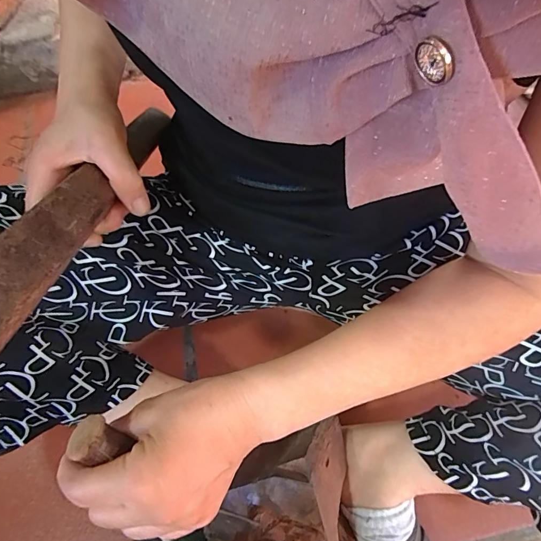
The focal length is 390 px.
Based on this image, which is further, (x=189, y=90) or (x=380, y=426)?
(x=380, y=426)

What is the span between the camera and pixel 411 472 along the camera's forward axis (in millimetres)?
358

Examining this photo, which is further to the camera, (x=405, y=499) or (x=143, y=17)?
(x=405, y=499)

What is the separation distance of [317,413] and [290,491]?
0.109 meters

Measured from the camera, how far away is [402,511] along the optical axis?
0.366m

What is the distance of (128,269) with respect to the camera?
1.188 ft

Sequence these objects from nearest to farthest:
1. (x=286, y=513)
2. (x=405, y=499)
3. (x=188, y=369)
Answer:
(x=286, y=513) → (x=405, y=499) → (x=188, y=369)

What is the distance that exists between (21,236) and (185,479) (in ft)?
0.528

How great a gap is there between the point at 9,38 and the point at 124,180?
760 millimetres

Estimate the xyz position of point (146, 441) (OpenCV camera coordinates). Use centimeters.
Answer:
(-7.0, 9.9, 22.0)

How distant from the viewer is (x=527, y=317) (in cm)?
23.9

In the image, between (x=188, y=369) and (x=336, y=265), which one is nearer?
(x=336, y=265)

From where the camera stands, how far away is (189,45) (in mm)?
178

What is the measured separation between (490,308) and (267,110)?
175 millimetres

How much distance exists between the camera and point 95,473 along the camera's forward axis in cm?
21.1

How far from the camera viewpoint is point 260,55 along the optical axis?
0.534ft

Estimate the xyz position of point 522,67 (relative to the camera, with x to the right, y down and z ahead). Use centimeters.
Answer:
(9.1, -7.2, 14.6)

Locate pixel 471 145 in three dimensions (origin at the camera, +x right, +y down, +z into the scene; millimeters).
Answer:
(75, -46, 149)

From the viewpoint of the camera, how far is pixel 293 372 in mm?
242

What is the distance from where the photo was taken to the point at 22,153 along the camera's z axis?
2.684 ft

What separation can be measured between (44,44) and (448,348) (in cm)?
93.9

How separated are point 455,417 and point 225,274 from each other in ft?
0.841

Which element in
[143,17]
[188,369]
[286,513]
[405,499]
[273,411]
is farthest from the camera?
[188,369]
